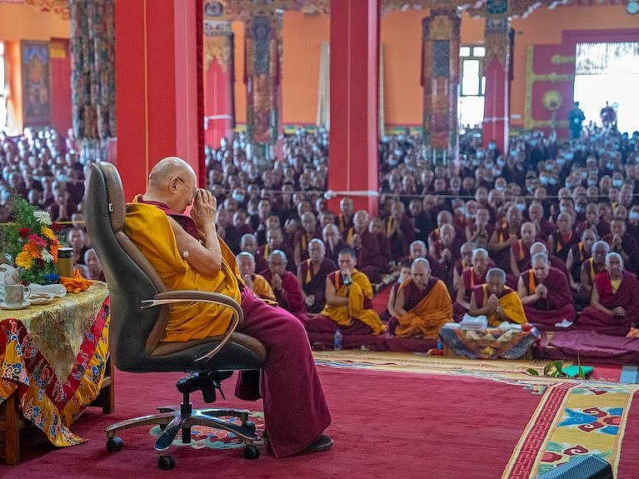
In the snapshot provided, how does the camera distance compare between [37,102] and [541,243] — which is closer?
[541,243]

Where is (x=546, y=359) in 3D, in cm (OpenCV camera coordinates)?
(180, 95, 726)

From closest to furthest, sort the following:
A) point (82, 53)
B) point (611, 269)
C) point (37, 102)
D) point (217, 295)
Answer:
1. point (217, 295)
2. point (611, 269)
3. point (82, 53)
4. point (37, 102)

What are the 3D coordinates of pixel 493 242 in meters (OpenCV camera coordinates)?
(1.96, 0.04, 10.33)

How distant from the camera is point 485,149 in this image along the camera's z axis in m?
18.2

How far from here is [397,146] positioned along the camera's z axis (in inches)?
766

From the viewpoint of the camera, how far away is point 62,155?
16758 millimetres

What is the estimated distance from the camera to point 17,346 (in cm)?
353

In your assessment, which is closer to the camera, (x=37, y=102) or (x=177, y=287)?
(x=177, y=287)

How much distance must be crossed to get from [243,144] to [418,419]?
1680 cm

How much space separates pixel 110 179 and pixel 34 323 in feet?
2.26

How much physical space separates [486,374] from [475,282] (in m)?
2.99

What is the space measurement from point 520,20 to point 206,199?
1940 centimetres

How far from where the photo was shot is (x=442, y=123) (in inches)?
627

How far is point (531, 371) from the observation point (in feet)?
19.0

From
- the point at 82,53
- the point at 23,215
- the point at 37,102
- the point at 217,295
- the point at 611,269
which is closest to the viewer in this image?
the point at 217,295

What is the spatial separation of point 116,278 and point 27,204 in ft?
3.25

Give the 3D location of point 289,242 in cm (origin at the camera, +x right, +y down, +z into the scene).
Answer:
(-34, 4, 1055)

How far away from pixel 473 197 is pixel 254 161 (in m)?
5.25

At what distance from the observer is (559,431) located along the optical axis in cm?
402

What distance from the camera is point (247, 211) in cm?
1264

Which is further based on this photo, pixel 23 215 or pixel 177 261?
pixel 23 215

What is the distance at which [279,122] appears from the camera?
19.6 m
